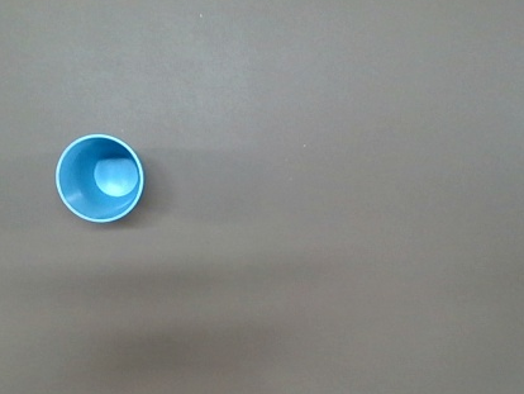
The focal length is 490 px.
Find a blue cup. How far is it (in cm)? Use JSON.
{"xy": [99, 172], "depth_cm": 53.8}
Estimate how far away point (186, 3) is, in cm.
50.2
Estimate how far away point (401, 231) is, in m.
0.57
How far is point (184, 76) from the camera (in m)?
0.52
